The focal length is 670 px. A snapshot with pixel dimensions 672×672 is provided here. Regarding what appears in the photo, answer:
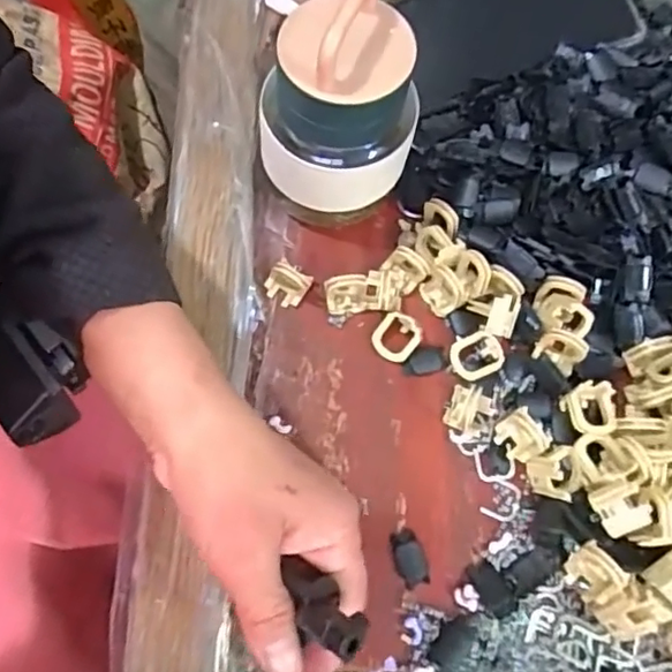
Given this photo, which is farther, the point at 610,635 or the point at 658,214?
the point at 658,214

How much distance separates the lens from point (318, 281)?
367 mm

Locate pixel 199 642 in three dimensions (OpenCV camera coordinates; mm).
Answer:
(-60, 134, 300)

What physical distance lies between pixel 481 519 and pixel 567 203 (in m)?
0.168

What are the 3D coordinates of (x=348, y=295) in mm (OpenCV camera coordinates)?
(6, -22, 360)

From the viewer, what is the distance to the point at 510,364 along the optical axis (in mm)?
359

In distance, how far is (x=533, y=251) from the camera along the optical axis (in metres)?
0.348

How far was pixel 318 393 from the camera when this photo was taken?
0.350 m

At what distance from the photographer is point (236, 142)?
37.4 centimetres

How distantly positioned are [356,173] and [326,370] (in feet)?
0.338

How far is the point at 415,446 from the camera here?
0.344m

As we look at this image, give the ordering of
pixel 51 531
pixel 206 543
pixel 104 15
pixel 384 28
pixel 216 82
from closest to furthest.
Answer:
pixel 206 543 → pixel 384 28 → pixel 51 531 → pixel 216 82 → pixel 104 15

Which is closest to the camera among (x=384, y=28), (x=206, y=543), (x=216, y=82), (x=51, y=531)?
(x=206, y=543)

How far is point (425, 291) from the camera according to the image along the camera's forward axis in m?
0.366

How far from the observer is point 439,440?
13.65 inches

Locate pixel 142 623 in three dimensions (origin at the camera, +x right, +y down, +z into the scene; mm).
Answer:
(-85, 125, 297)

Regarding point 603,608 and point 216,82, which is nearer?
point 603,608

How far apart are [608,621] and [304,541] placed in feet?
0.491

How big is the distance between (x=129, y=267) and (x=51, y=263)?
30 millimetres

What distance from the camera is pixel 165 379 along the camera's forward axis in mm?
252

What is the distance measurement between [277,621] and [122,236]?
0.527 feet

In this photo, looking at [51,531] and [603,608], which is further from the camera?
[51,531]

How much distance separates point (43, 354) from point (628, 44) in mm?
355
